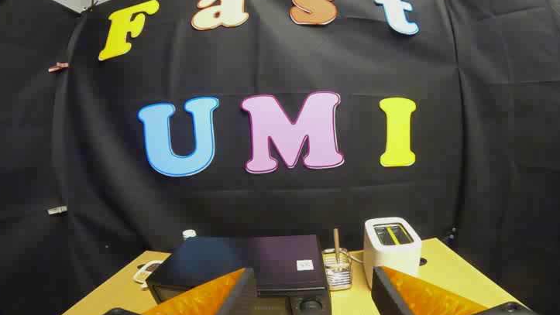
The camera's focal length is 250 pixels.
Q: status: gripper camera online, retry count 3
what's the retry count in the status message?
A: the retry count is 3.
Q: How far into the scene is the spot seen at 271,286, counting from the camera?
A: 35.4 cm.
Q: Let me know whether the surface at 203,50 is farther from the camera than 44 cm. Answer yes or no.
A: Yes.
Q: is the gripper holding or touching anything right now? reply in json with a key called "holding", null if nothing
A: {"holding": null}
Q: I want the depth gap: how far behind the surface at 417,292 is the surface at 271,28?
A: 79.5 cm.
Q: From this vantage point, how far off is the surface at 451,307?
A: 7.0 cm.
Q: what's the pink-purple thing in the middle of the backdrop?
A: a letter m
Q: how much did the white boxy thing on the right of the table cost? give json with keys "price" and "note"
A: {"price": null, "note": "can't tell the price from a photo"}
